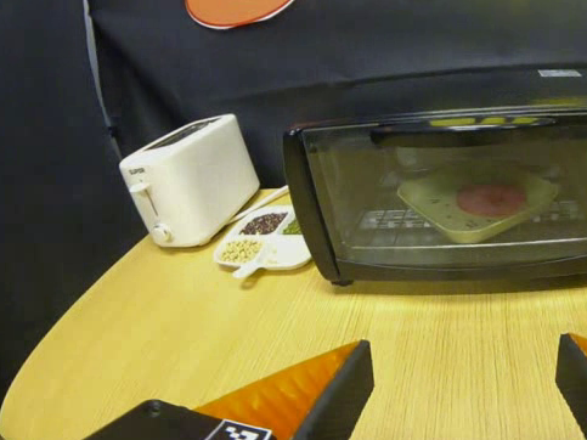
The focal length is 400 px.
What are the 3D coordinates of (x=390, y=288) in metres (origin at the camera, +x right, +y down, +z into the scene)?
(0.101, 0.085, 0.407)

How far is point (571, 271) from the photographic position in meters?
0.293

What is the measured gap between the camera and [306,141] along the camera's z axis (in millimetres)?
334

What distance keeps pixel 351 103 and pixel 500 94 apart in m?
0.149

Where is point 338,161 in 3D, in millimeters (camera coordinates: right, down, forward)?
(38, -58, 335)

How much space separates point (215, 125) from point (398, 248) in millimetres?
413

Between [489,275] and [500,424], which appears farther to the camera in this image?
[489,275]

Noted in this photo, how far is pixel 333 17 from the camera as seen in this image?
63.2cm

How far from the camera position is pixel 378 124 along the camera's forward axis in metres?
0.299

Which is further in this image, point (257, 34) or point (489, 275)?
point (257, 34)

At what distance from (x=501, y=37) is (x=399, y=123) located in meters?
0.439

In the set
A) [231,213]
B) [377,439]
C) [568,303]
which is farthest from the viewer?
[231,213]

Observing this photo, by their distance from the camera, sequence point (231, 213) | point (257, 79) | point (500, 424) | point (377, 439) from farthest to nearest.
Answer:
point (257, 79) → point (231, 213) → point (377, 439) → point (500, 424)

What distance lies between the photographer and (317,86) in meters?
0.691

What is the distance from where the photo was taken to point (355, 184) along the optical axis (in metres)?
0.343

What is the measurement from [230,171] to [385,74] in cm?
33.5

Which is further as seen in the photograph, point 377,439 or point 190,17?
point 190,17

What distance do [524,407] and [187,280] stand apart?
0.443 m

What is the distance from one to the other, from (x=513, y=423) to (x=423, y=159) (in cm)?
25.3

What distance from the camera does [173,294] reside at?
1.678 feet

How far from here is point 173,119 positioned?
853 mm

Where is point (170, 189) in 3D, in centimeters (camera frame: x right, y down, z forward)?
(-18.4, -4.4, 55.0)

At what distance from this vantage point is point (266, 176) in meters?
0.811
